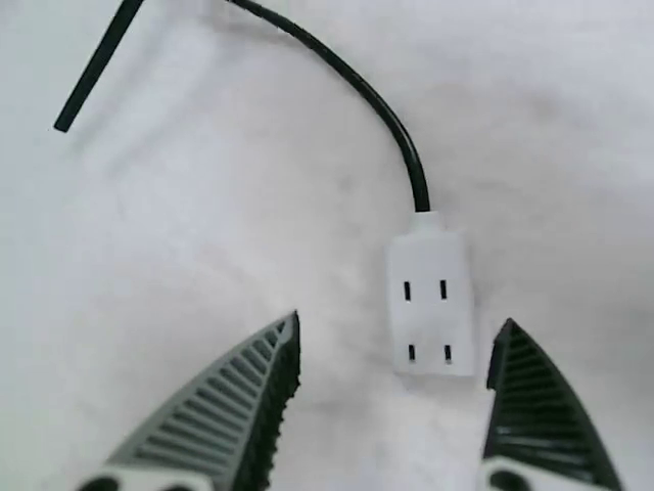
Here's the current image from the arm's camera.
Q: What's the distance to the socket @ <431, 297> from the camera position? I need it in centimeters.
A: 15.5
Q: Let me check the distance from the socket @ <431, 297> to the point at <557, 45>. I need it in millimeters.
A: 85
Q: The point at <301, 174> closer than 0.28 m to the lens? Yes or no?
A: Yes
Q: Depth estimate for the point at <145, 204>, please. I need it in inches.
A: 6.7
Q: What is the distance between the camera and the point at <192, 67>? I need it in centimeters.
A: 15.8
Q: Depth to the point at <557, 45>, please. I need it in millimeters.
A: 139
